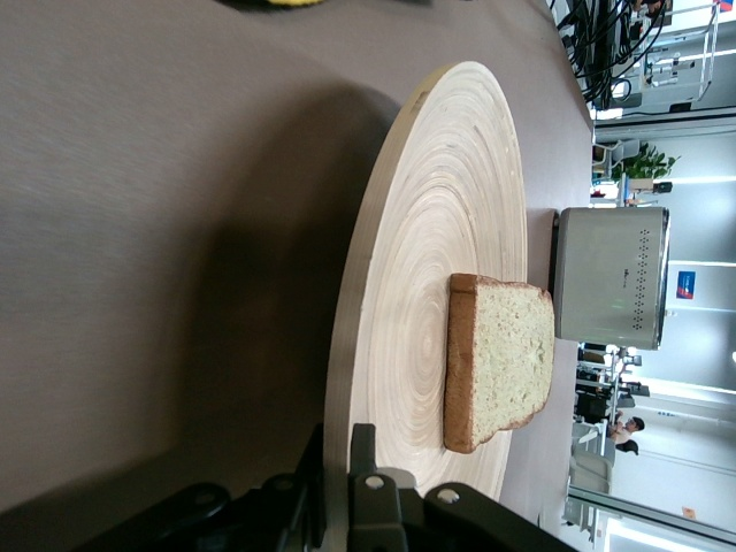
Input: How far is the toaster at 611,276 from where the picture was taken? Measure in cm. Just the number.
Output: 75.1
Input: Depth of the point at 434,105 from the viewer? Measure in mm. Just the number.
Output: 204
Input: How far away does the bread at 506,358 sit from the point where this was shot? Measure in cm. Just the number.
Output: 31.9
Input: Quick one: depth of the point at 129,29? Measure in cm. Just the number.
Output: 12.6
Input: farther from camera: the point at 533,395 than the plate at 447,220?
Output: Yes.
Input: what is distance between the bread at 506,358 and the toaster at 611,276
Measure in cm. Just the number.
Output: 53.5
